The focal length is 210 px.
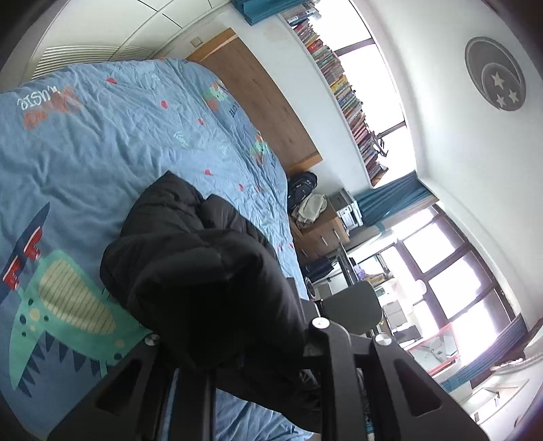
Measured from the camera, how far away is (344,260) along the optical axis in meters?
1.92

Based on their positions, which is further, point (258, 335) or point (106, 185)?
point (106, 185)

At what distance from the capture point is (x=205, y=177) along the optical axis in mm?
722

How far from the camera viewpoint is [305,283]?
6.714 feet

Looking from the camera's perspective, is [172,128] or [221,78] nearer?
[172,128]

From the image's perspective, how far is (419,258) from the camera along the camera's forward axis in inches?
81.83

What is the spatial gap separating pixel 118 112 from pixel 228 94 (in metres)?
1.21

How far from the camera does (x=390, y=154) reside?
7.119ft

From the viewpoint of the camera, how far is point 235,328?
64 mm

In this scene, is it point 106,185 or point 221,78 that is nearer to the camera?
point 106,185

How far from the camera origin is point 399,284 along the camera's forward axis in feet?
6.56

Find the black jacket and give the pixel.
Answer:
(190, 237)

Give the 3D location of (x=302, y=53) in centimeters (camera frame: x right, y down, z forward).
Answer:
(29.2, -152.4, 132.1)

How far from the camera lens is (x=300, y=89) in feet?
5.08

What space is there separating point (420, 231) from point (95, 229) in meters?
3.06

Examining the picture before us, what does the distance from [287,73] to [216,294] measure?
6.391ft

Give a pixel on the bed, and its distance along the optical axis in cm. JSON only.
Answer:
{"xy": [102, 142], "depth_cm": 32.9}

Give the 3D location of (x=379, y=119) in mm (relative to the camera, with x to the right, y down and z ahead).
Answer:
(1250, -1244, 1888)

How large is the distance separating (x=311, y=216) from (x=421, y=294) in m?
1.55
